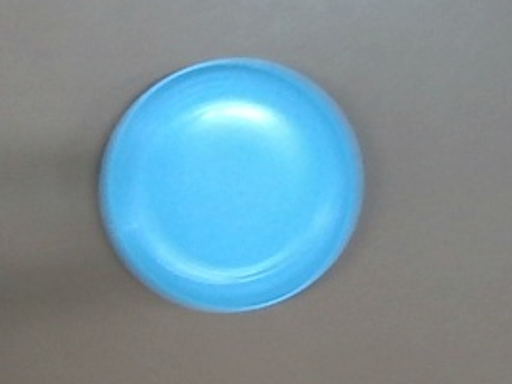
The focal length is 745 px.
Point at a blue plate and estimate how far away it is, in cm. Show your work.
Position in the image: (231, 185)
Opposite edges: (98, 185), (363, 185)
Size in the image = 363 − 98 = 265 px
Actual size ≈ 20.5 cm
Depth = focal length × actual size / size in the image = 745 × 20.5 / 265 = 57.6 cm
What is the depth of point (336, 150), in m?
0.58
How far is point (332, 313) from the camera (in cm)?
62.1
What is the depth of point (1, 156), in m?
0.59
